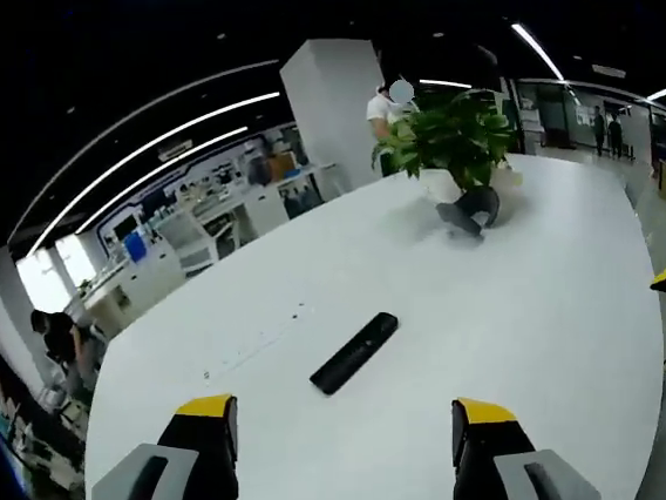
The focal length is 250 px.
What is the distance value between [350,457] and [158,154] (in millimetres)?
5682

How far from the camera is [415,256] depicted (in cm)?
49.2

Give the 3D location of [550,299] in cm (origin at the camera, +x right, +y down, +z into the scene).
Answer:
(33.1, 6.6, 26.4)

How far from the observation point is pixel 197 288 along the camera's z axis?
74.2 centimetres

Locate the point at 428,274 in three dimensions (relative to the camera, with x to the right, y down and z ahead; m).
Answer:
(0.174, 0.042, 0.428)

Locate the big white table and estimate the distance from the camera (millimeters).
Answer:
(548, 281), 294 millimeters

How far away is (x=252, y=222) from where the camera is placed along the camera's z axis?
244.0cm

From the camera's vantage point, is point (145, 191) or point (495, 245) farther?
point (145, 191)

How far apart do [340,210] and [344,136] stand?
82.51 inches

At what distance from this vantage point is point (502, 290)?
0.324 metres

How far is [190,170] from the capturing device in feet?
14.160

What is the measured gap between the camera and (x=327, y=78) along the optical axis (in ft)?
7.798

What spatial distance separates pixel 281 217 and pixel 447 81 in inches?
144.88

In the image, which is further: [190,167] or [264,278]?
[190,167]

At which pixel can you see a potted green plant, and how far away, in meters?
(457, 139), 0.470 meters

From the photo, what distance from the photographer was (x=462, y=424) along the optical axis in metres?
0.067

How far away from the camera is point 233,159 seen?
4.664 metres

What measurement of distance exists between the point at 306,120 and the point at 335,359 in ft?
10.981

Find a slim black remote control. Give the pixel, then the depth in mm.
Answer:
[354,352], 313 mm

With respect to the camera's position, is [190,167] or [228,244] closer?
[228,244]
